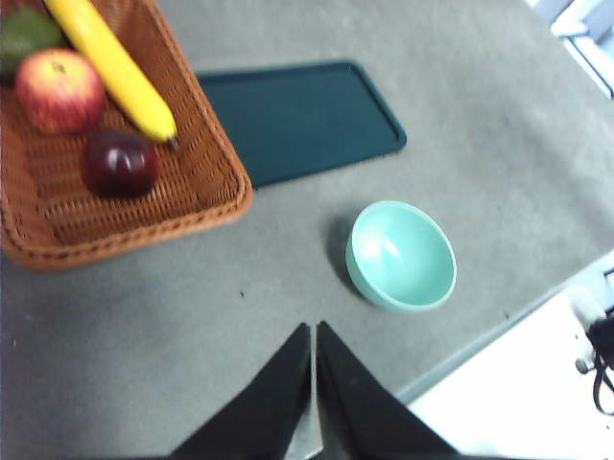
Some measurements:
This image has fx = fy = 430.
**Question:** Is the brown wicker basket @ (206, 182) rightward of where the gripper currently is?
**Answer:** No.

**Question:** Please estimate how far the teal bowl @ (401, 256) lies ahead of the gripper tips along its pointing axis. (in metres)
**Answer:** 0.353 metres.

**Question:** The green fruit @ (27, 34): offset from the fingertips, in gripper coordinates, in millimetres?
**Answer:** Left: 257 millimetres / up: 99 millimetres / forward: 320 millimetres.

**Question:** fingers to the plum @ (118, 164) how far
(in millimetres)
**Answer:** 293 millimetres.

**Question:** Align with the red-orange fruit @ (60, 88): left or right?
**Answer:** Left.

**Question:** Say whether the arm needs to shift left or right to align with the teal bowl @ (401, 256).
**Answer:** Right.

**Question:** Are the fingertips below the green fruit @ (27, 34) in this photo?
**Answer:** Yes.

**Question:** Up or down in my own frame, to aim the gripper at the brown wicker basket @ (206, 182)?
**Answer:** Down.

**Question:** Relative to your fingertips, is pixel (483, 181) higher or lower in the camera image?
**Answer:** Higher.

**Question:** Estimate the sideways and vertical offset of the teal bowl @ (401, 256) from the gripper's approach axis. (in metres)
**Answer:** Right: 0.099 metres / down: 0.132 metres.

